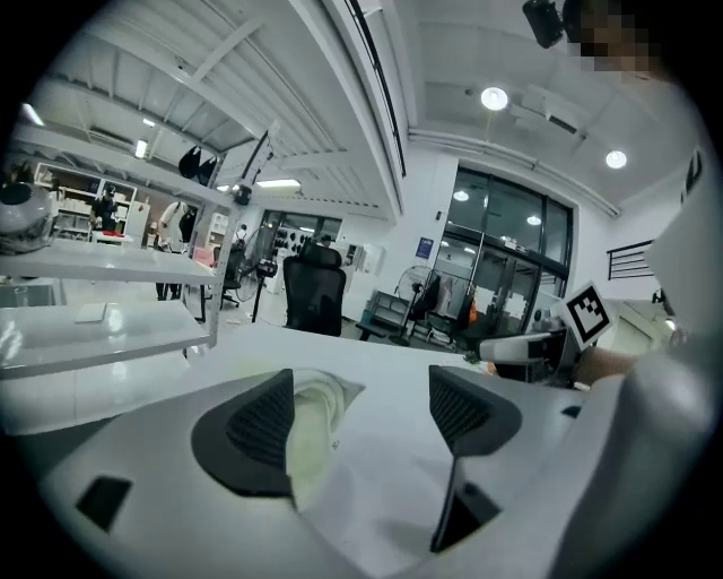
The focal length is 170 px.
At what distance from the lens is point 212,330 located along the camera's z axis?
0.795 metres

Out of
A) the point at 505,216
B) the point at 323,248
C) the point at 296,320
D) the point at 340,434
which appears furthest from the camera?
the point at 505,216

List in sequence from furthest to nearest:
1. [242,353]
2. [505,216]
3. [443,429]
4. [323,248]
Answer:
1. [505,216]
2. [323,248]
3. [242,353]
4. [443,429]

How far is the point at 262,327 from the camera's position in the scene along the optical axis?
1.566 ft

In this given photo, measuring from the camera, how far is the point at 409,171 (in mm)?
3542

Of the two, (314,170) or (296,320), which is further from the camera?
(314,170)

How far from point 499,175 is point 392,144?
11.025 feet

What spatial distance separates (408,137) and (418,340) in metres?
4.787

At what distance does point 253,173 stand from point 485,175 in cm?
499.6

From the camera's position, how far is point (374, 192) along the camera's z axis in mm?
2576

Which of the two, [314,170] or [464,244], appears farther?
[464,244]

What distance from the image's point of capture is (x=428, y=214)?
3442mm

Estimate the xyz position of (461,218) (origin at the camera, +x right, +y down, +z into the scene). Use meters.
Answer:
(2.299, -1.608, 3.426)

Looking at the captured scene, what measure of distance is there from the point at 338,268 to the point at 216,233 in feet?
18.269

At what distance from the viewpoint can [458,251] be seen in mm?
3441

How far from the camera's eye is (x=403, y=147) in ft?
10.427

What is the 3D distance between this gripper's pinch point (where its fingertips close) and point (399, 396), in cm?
32.2

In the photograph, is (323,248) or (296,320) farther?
(323,248)

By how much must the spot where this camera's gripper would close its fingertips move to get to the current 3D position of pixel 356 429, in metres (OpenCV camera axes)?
(-0.016, 0.180, 0.124)

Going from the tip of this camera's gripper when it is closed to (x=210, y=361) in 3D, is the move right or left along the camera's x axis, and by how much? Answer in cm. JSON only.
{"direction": "left", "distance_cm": 30.5}

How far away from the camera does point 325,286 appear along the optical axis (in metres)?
1.219

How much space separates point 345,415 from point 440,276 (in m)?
3.508

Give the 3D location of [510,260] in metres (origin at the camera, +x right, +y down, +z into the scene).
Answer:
(3.348, -0.630, 3.092)

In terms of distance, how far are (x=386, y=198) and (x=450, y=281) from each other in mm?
2027

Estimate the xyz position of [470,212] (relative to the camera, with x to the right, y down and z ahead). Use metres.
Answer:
(2.539, -1.787, 3.372)

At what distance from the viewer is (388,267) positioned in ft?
11.930

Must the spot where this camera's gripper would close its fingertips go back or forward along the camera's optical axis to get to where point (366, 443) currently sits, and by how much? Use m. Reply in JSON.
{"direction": "forward", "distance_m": 0.098}
